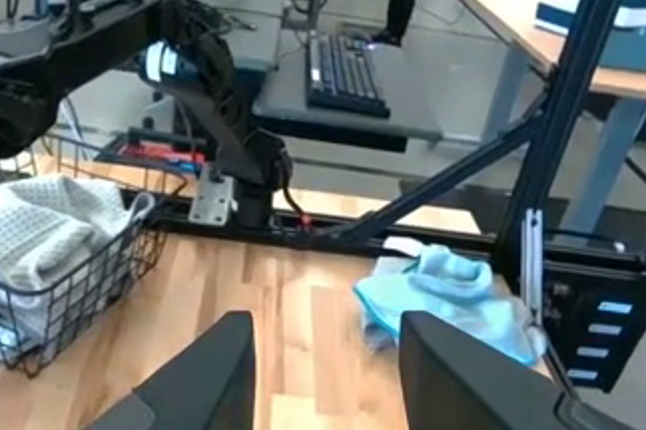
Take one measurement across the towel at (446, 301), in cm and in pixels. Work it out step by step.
Physical span ≈ 20.9 cm
Endpoints: (355, 292), (524, 309)
Span in pixels = sqrt((524 - 355)^2 + (309 - 292)^2) = 170 px
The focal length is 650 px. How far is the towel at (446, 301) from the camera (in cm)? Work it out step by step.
Distance from the camera = focal length * physical span / span in pixels = 650 * 20.9 / 170 = 79.9 cm
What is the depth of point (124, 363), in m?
0.657
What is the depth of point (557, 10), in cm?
241.4
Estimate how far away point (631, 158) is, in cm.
360.2
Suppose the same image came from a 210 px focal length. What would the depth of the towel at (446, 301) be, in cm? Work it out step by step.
Distance from the camera = focal length * physical span / span in pixels = 210 * 20.9 / 170 = 25.8 cm
